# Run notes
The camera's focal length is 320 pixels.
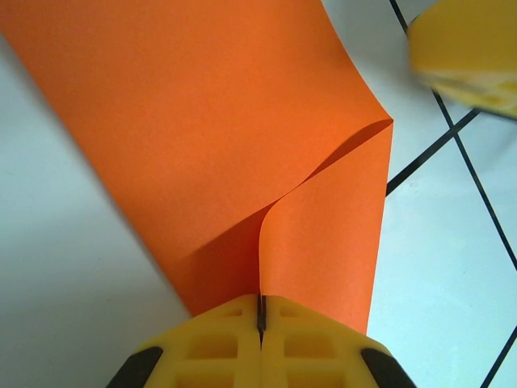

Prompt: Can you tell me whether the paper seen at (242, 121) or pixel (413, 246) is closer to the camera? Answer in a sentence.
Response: Weighing the paper seen at (242, 121) against pixel (413, 246) for camera distance, the nearer is the paper seen at (242, 121).

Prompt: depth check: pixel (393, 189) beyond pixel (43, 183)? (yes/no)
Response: Yes.

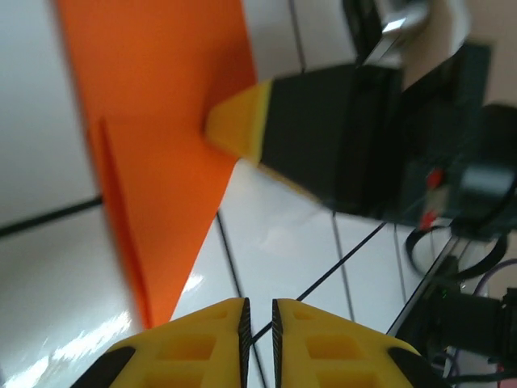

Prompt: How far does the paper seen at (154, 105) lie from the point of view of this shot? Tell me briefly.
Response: The paper seen at (154, 105) sits 5.5 inches from the camera.

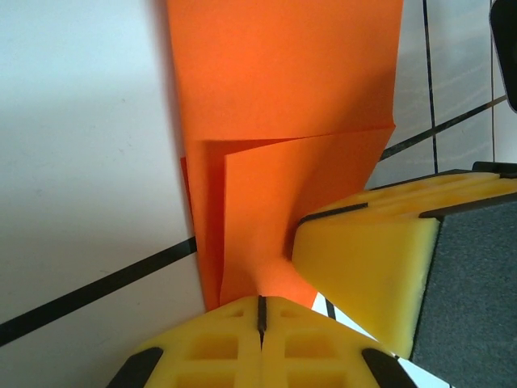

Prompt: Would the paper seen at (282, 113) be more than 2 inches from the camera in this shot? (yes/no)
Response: Yes.

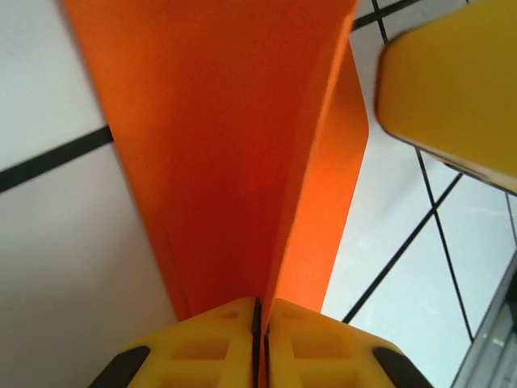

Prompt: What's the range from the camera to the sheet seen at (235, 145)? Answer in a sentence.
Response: In camera coordinates, the sheet seen at (235, 145) has a depth of 3.7 inches.

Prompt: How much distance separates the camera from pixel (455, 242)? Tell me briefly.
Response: The range from the camera to pixel (455, 242) is 7.3 inches.

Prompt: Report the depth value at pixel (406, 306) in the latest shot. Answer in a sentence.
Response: The image puts pixel (406, 306) in the latest shot at a depth of 6.1 inches.

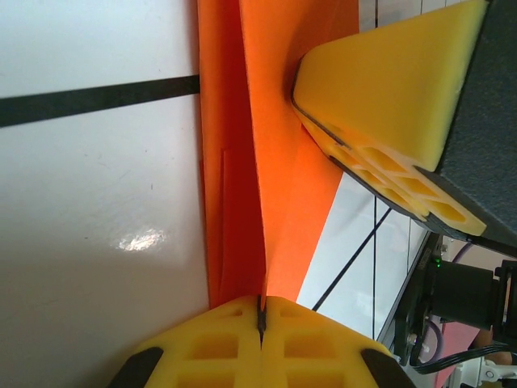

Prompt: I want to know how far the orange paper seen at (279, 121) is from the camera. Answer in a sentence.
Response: The range from the camera to the orange paper seen at (279, 121) is 3.6 inches.

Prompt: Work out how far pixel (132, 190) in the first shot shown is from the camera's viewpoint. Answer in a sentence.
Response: The distance between the lens and pixel (132, 190) in the first shot shown is 3.4 inches.

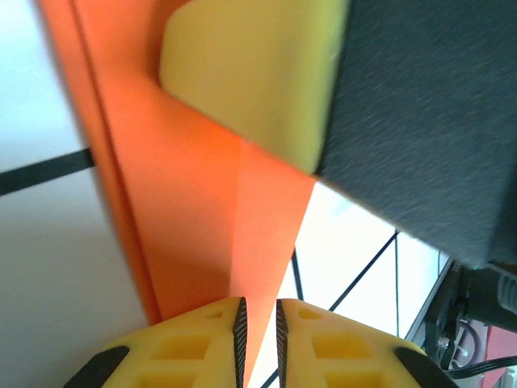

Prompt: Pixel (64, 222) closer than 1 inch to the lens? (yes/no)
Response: No.

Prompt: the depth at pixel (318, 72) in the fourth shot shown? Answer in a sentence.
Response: The depth of pixel (318, 72) in the fourth shot shown is 4.4 inches.

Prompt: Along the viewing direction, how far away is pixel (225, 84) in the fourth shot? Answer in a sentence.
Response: The z-distance from the camera to pixel (225, 84) in the fourth shot is 3.6 inches.

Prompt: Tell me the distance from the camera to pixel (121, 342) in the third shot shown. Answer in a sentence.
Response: The camera is separated from pixel (121, 342) in the third shot shown by 2.8 inches.

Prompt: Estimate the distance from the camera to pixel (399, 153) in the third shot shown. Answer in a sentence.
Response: Pixel (399, 153) in the third shot shown lies at roughly 5.7 inches from the camera.

